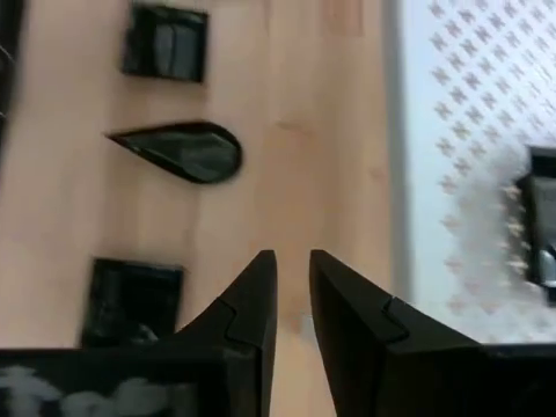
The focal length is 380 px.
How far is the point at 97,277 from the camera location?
0.245 meters

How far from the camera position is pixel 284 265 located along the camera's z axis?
29.2 cm

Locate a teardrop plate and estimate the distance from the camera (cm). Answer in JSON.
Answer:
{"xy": [181, 151], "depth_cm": 27.2}

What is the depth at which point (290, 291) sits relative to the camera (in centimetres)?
29.0

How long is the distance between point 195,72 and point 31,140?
12.7 centimetres

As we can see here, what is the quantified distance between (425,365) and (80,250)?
0.259 meters

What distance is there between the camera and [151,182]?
10.89 inches

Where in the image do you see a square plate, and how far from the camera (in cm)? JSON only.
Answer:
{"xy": [133, 302], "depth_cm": 24.8}

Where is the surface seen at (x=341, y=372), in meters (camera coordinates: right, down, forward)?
(0.014, 0.037, 0.087)

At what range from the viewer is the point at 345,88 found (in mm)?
328

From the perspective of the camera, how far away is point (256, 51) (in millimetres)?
313

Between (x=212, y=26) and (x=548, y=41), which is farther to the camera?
(x=212, y=26)

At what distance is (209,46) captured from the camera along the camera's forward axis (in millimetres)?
301

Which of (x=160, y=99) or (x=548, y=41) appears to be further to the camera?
(x=160, y=99)

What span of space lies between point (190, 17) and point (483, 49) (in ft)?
0.705

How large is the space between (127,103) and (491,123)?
9.42 inches

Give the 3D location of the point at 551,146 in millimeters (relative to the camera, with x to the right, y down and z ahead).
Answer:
(124, -28, 174)

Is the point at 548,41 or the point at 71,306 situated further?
the point at 71,306

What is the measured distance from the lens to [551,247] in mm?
155
